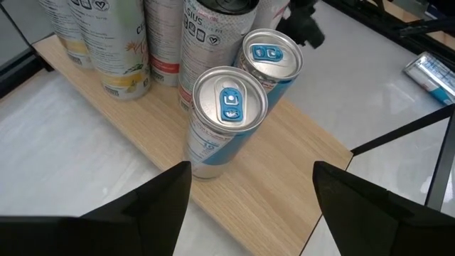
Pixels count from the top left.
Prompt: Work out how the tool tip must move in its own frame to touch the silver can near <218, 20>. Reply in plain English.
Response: Go 0.018 meters to the left, 0.073 meters up and 0.080 meters forward.

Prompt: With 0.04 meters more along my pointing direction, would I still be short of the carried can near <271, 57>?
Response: yes

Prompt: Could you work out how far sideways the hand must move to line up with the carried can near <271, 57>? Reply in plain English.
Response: Looks like 0.022 meters to the right.

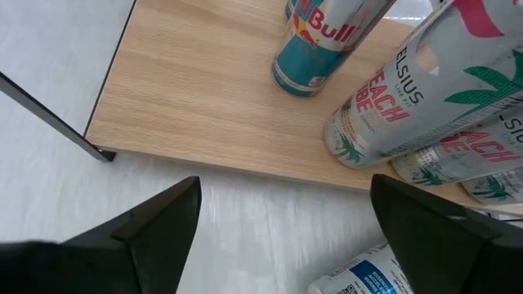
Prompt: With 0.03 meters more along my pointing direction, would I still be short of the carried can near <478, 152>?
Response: yes

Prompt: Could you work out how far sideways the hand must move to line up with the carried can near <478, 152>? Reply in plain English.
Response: Looks like 0.123 meters to the right.

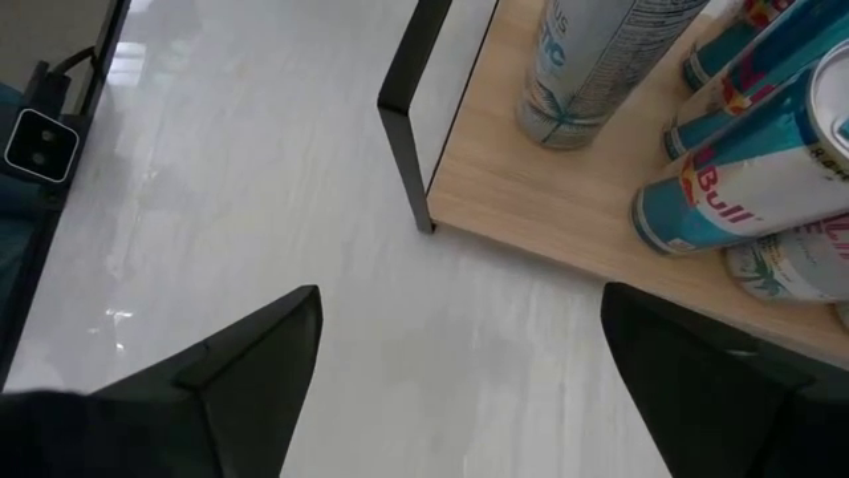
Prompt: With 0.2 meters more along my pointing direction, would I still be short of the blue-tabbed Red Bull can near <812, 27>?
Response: no

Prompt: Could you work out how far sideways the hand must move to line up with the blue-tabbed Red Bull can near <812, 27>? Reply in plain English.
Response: Looks like 0.138 meters to the right.

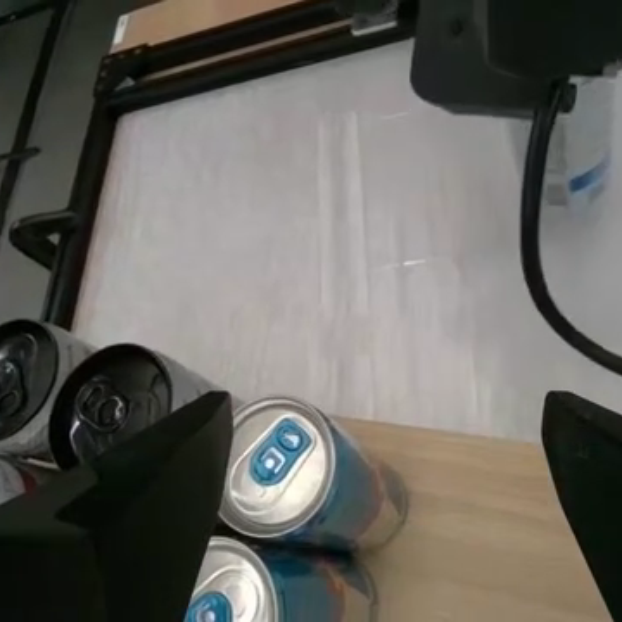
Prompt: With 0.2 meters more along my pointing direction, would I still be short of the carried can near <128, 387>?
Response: no

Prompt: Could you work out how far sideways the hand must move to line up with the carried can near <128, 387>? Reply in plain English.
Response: Looks like 0.088 meters to the left.

